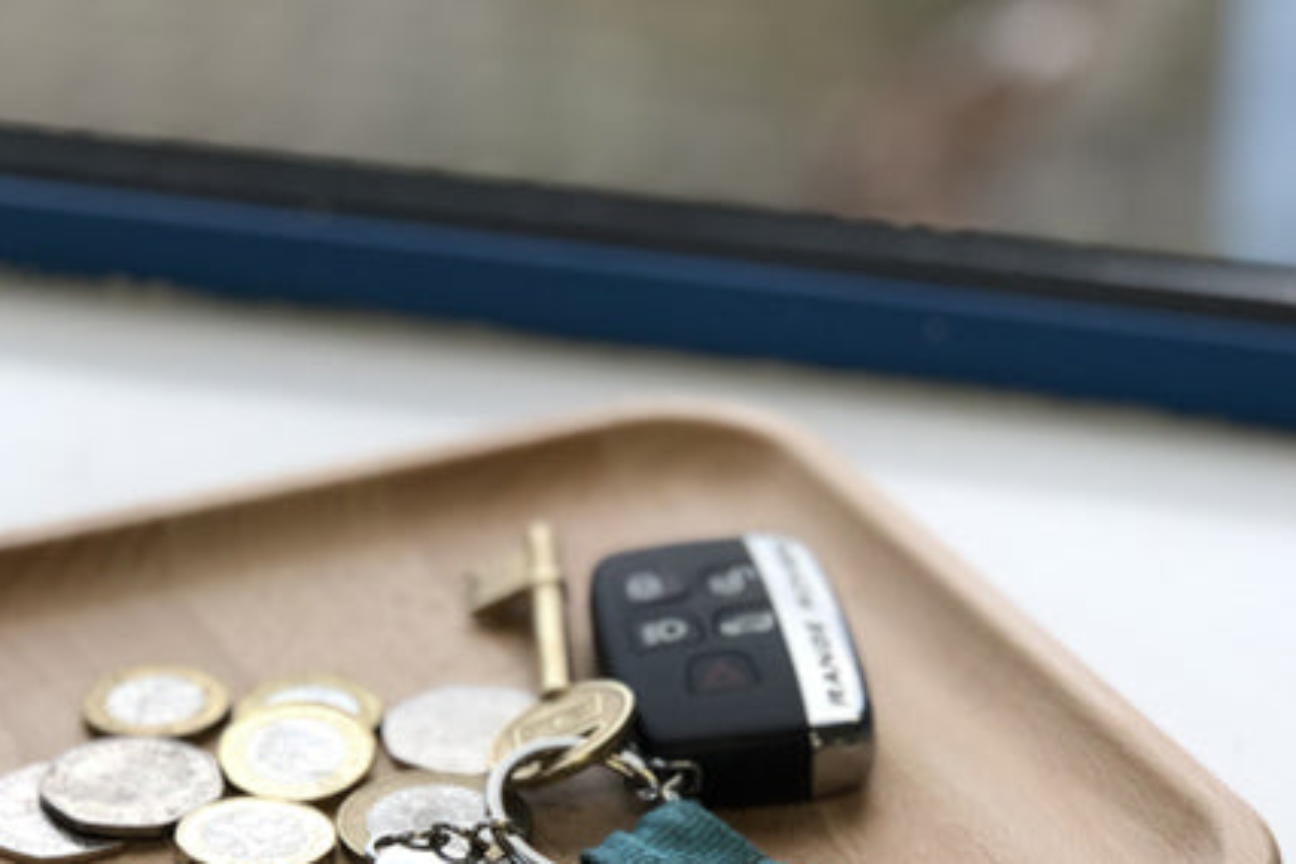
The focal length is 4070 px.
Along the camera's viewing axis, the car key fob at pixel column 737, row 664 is 63 cm out.
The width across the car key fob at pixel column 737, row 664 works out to 4 cm.
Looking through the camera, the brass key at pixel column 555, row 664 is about 65 cm away.
